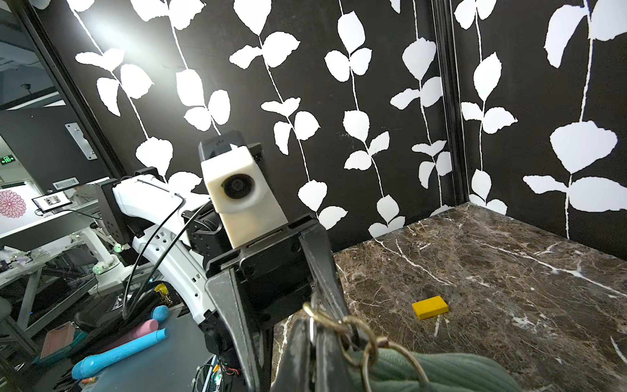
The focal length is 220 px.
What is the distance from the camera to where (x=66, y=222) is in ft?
2.425

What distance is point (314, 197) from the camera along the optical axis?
73.4 cm

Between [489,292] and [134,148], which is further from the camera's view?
[134,148]

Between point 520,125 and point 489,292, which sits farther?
point 520,125

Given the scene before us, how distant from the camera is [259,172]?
0.142 metres

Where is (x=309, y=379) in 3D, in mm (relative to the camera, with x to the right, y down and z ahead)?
(0, 50, 66)

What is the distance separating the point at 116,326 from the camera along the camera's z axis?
626 millimetres

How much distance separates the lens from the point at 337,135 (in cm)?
68.6

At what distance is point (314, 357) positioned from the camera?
0.078m

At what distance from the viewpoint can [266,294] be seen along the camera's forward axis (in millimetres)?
174

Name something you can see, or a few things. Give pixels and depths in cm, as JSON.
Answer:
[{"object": "yellow block", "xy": [430, 307], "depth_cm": 43.8}]

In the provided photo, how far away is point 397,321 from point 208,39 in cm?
78.5

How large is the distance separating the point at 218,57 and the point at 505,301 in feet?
2.752

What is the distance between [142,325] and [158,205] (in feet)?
1.774

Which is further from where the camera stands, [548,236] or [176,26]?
[176,26]

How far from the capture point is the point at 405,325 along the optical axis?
436 mm

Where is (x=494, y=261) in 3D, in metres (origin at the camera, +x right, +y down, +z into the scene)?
(0.420, 0.127, 0.499)

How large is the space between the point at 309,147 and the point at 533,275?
0.593m
